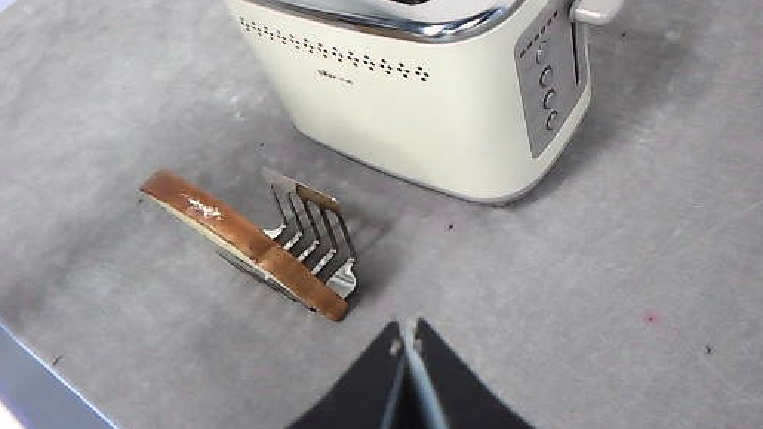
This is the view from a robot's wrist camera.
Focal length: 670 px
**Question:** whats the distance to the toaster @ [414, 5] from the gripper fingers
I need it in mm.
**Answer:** 301 millimeters.

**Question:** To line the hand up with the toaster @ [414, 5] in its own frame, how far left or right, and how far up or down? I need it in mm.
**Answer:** Right: 4 millimeters, up: 43 millimeters.

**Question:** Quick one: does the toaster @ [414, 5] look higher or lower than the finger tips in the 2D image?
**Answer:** Higher.

